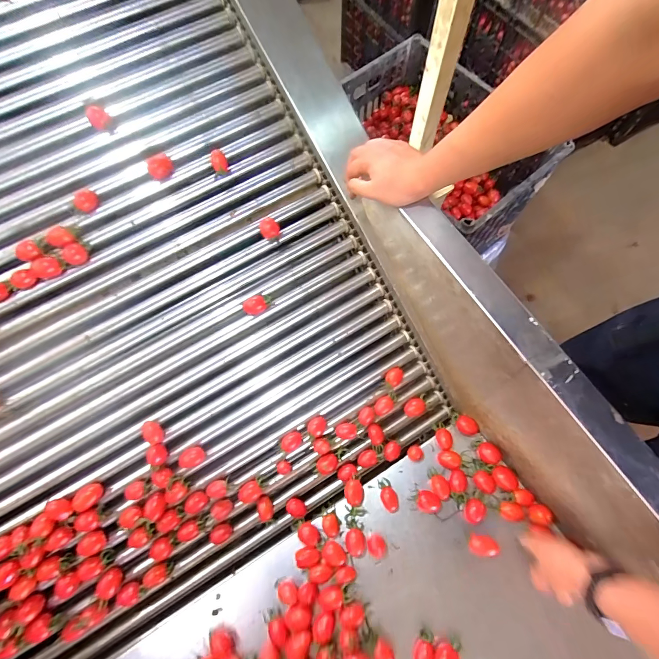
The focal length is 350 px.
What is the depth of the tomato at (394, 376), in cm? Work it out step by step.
Endpoints: (394, 367), (394, 388)
Actual span ≈ 3.6 cm
Apparent span = 388 − 367 = 21 px
Distance = focal length × actual span ÷ apparent span = 350 × 3.6 ÷ 21 = 60.0 cm
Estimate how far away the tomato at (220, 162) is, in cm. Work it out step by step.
Endpoints: (216, 149), (222, 174)
Actual span ≈ 4.1 cm
Apparent span = √((222 − 216)² + (174 − 149)²) = 26 px
Distance = focal length × actual span ÷ apparent span = 350 × 4.1 ÷ 26 = 55.2 cm
